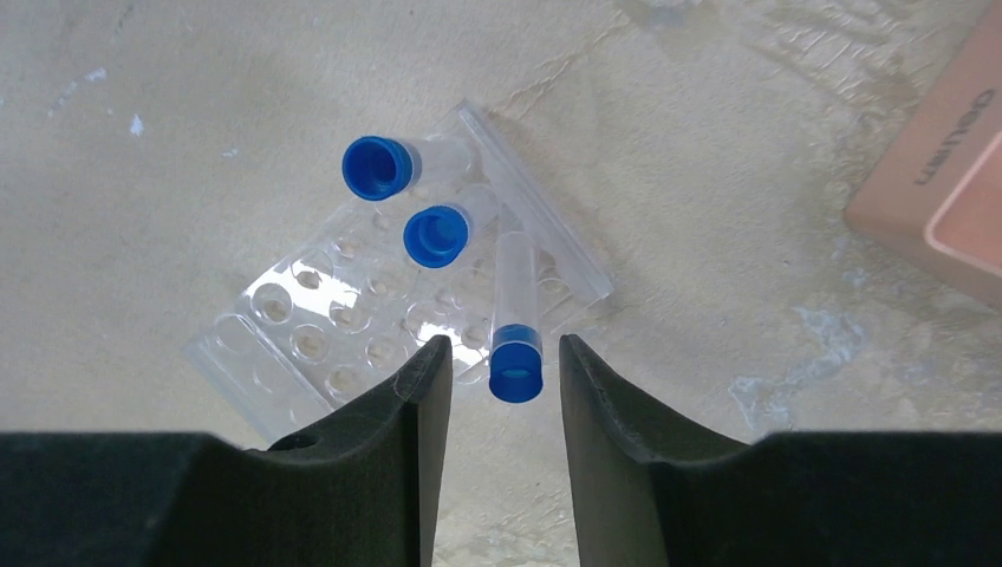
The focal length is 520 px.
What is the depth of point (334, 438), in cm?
7.4
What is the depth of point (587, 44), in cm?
17.7
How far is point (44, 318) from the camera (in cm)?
21.8
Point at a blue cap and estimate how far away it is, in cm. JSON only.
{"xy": [436, 230], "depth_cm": 12.5}
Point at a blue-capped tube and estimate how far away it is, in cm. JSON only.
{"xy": [388, 164], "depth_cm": 11.4}
